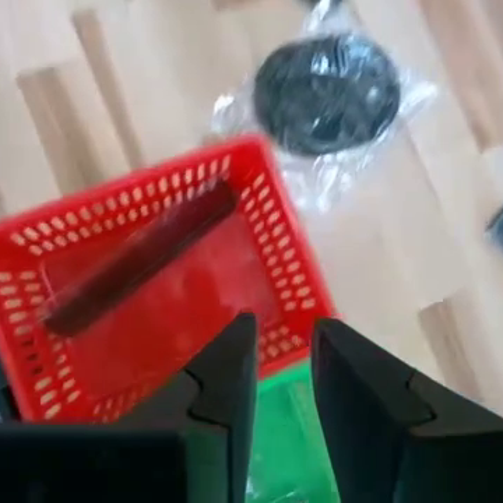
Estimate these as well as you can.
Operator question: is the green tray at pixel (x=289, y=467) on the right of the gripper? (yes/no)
yes

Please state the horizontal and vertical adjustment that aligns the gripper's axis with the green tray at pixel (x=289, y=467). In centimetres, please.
right: 1.7 cm, down: 15.8 cm

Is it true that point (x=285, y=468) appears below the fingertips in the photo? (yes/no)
yes

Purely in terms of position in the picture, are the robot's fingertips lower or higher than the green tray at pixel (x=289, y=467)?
higher

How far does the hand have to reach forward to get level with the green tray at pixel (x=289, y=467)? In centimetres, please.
around 11.1 cm

